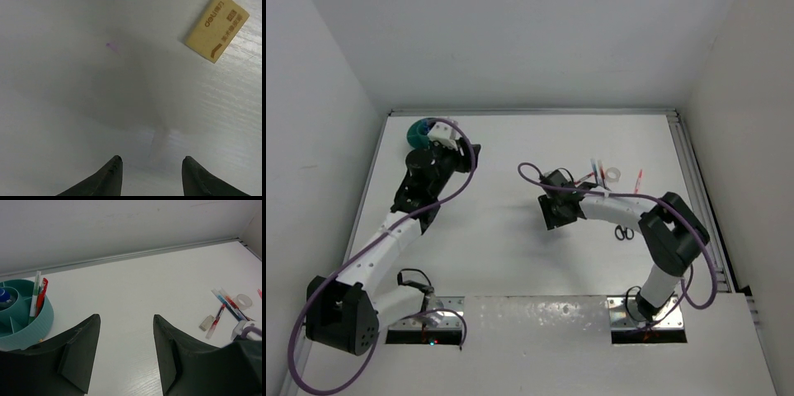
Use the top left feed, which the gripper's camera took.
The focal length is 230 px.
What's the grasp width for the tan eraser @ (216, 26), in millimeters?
22 mm

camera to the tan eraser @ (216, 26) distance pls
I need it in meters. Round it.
Approximately 0.13 m.

